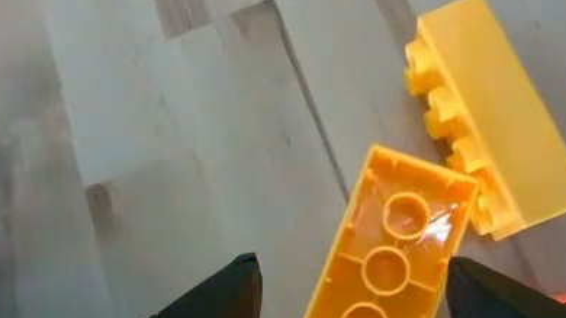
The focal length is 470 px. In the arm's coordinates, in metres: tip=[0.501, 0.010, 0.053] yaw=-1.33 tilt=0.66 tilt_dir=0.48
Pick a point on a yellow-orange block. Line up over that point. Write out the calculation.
Yellow-orange block: at (382, 276)
Where the gripper would land: (363, 284)
Offset right in the picture: about 0.006 m
Offset up in the picture: about 0.002 m
Picture right, in the arm's axes = (cos(yaw), sin(yaw)) = (cos(-1.33), sin(-1.33)) = (0.238, -0.971)
Picture up, in the arm's axes = (-sin(yaw), cos(yaw)) = (0.971, 0.238)
Move = offset right * picture right + offset up * picture up = 0.006 * (0.238, -0.971) + 0.002 * (0.971, 0.238) = (0.003, -0.005) m
Goal = tip + move = (0.501, 0.010) + (0.003, -0.005) = (0.504, 0.005) m
Length of the move = sqrt(0.003^2 + (-0.005)^2) = 0.006 m
Lined up before moving (within 0.02 m)? 0.006 < 0.02, so yes
